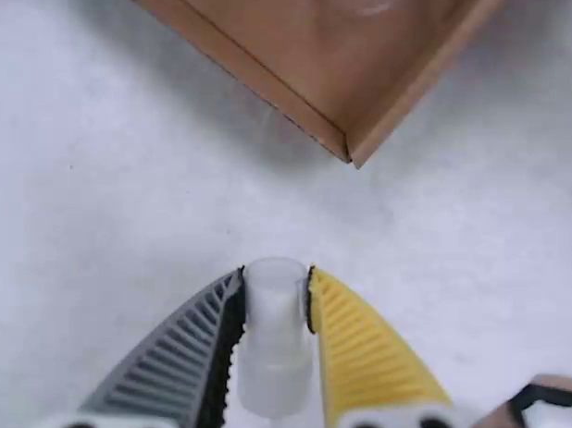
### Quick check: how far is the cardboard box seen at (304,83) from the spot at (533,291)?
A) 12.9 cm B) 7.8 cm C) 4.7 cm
A) 12.9 cm

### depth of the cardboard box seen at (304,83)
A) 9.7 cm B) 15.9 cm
B) 15.9 cm

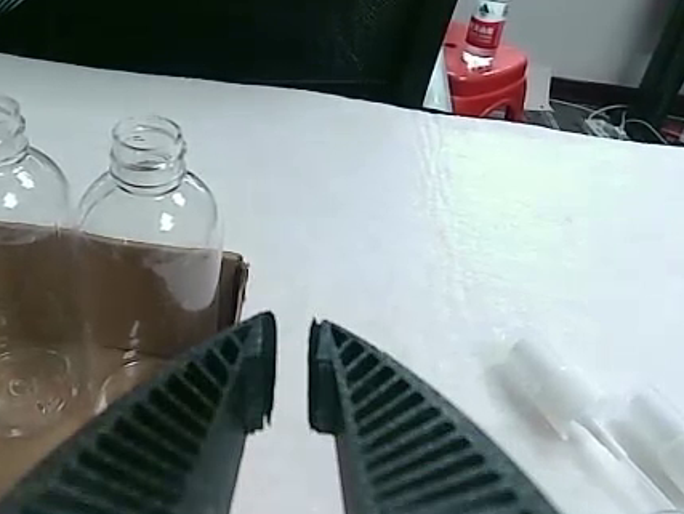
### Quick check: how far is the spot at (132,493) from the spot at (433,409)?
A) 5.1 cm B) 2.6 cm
A) 5.1 cm

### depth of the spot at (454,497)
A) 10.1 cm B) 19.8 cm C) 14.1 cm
A) 10.1 cm

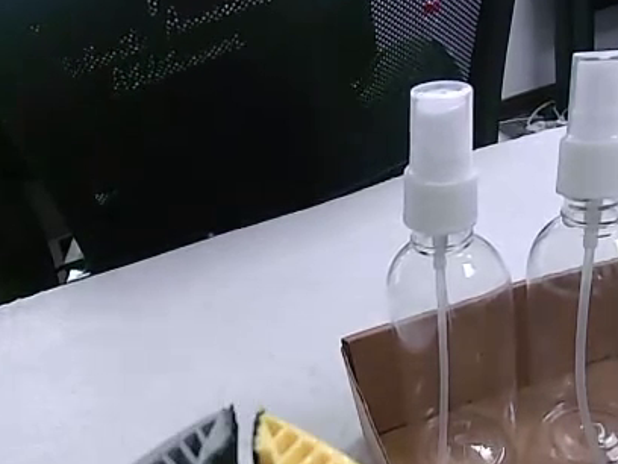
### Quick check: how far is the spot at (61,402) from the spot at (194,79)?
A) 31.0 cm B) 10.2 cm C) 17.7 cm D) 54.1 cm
A) 31.0 cm

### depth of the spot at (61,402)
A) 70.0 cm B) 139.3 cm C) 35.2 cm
C) 35.2 cm

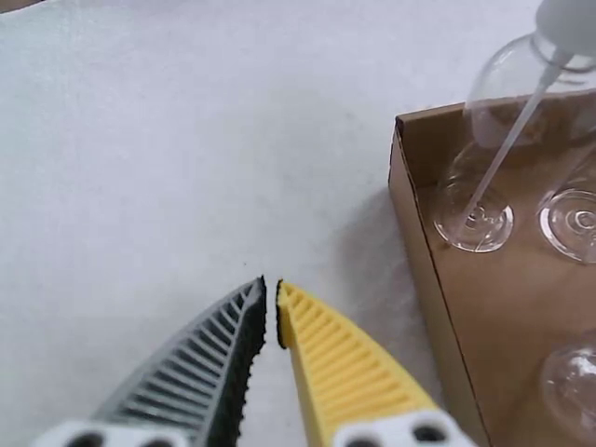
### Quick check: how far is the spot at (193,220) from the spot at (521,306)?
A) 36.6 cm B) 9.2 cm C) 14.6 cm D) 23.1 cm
C) 14.6 cm

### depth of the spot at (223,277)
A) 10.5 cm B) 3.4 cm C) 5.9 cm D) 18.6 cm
D) 18.6 cm

